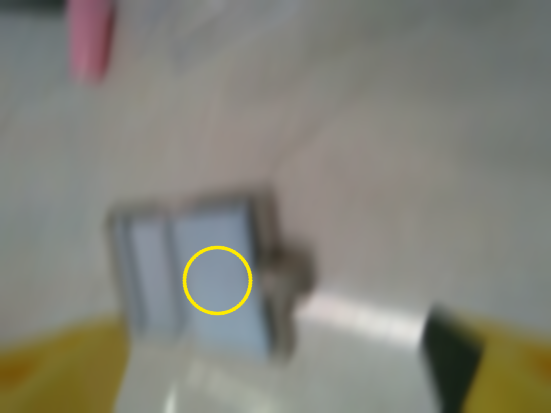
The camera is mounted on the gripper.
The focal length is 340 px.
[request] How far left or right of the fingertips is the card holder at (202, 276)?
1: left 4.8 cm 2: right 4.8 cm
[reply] 1
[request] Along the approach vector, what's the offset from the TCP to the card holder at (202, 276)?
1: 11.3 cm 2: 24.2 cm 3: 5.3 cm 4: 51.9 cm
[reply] 1
